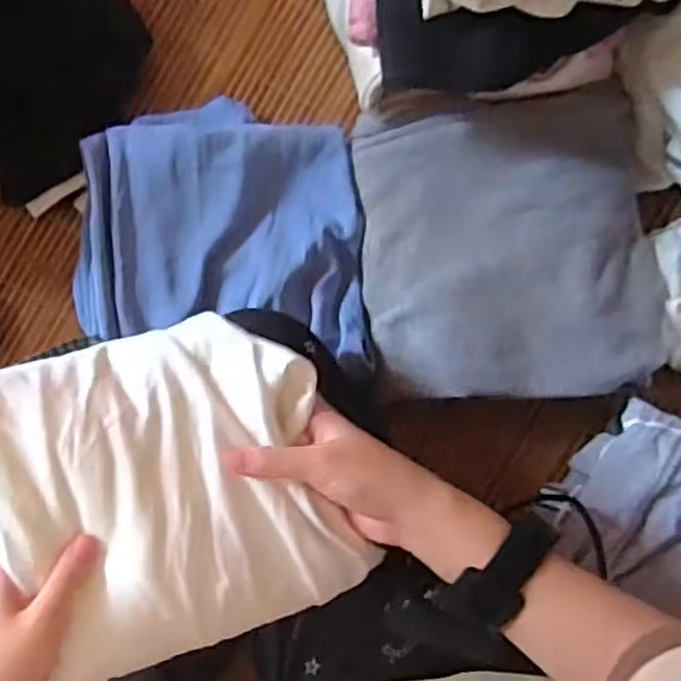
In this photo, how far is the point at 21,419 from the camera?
0.404m

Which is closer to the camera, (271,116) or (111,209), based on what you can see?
(111,209)

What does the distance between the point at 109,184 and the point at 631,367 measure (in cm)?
45.2

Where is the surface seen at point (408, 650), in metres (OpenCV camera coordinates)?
(0.045, 0.217, 0.512)

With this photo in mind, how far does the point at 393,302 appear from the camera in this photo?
664mm

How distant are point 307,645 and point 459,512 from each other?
0.184 metres

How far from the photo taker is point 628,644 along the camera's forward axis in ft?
1.224

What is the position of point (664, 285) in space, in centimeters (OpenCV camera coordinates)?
(24.9, -3.3, 70.6)

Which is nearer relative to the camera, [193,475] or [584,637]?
[584,637]

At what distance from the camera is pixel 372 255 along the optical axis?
0.678 meters

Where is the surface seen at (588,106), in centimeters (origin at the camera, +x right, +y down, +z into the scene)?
(18.6, -17.8, 72.0)

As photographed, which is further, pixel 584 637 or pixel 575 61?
pixel 575 61

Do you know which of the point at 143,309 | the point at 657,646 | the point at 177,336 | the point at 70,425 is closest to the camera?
the point at 657,646

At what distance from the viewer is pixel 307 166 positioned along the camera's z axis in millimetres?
686

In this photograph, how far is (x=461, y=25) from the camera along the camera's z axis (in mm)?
613

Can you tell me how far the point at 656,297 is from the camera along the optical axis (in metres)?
0.701

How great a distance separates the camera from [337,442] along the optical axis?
0.439 m

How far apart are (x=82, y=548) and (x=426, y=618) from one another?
0.214m

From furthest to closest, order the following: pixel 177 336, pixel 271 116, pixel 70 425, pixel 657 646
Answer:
pixel 271 116, pixel 177 336, pixel 70 425, pixel 657 646

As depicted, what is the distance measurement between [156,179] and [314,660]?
16.28 inches

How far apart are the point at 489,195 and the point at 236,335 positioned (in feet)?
0.975

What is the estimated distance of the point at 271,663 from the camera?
55.2cm

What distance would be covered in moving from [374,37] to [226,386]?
320 mm
